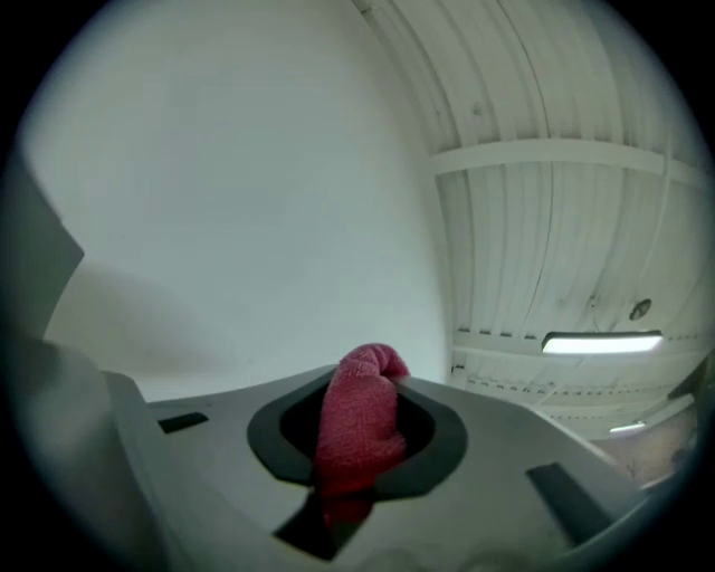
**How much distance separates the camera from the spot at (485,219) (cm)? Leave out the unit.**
92.7

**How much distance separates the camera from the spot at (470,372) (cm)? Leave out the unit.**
210.4

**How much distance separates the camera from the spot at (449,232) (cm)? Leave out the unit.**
112.7

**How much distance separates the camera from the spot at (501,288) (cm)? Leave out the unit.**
114.9

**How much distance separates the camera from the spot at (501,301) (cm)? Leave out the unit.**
120.7

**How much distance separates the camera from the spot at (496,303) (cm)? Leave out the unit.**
124.9

